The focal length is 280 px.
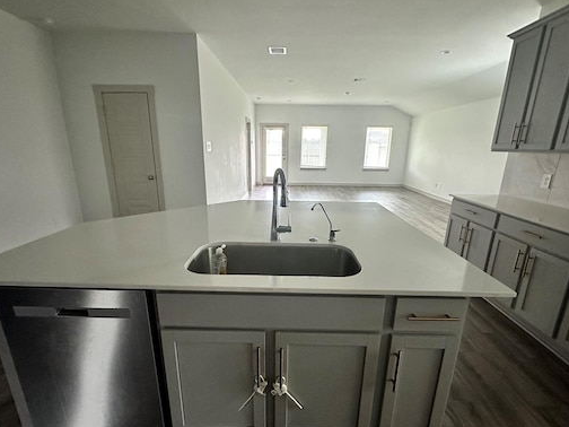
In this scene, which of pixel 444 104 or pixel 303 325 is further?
pixel 444 104

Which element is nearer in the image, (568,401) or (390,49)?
(568,401)

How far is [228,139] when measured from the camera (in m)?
5.39

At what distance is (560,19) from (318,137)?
23.7 ft

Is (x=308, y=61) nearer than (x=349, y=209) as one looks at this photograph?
No

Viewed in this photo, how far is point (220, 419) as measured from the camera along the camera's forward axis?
120 cm

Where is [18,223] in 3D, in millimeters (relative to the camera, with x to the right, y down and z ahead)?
(-2848, 117, 3005)

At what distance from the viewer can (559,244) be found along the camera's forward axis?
186cm

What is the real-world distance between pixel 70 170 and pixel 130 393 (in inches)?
145

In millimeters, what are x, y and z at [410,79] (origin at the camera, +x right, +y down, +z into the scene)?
(2385, -2507, 5575)

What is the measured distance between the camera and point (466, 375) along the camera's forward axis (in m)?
1.73

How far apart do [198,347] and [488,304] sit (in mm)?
2735

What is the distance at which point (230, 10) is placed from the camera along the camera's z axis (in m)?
2.86

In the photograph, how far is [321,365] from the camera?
112 centimetres

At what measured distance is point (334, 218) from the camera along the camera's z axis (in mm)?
1898

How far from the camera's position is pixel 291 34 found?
11.2ft

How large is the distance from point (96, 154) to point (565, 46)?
4.86 meters

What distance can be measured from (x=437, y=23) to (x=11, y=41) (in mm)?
4402

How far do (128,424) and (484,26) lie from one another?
4461 millimetres

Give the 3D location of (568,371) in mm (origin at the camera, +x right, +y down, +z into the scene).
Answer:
(1838, 1028, 1789)

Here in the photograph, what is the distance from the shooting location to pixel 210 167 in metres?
4.14

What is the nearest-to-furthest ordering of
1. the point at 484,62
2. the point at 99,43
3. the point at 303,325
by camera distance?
the point at 303,325 → the point at 99,43 → the point at 484,62

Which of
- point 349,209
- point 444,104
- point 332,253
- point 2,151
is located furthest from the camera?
point 444,104
